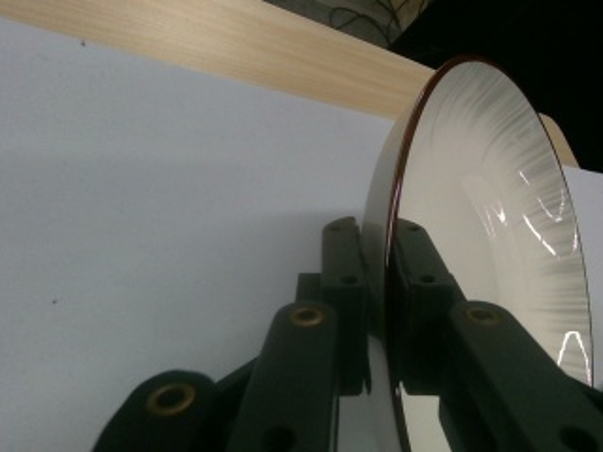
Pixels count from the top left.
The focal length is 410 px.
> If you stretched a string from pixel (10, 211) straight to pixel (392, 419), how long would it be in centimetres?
13.5 cm
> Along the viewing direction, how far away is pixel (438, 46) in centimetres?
123.3 cm
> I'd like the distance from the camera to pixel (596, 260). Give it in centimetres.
38.6 cm
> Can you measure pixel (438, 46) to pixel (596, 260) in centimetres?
104.1 cm
